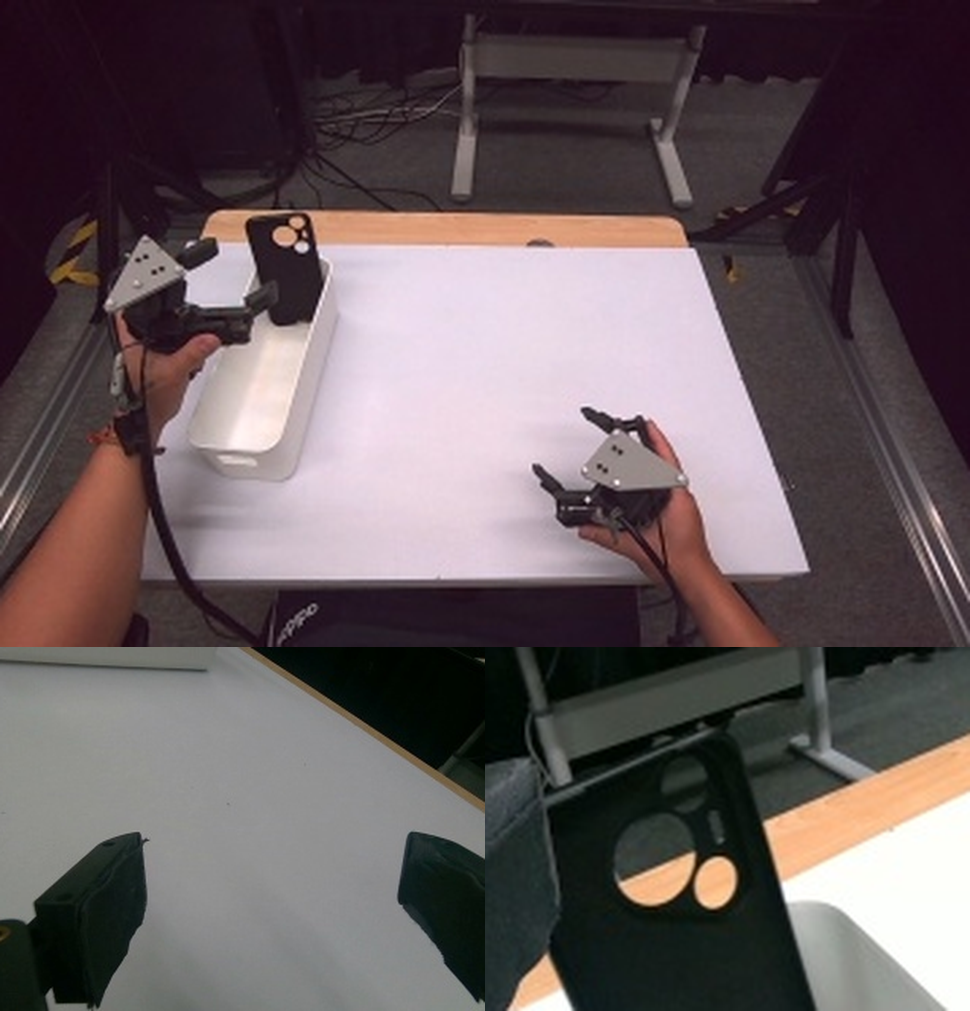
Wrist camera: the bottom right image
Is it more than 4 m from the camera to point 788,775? Nope
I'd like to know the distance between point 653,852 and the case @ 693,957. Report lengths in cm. Close to 156.0 cm.
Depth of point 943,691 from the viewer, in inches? Depth: 90.0 in.
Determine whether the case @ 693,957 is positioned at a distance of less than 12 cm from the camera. Nope
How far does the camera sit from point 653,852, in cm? The depth is 176.7 cm.
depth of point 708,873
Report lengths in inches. About 18.0 in.
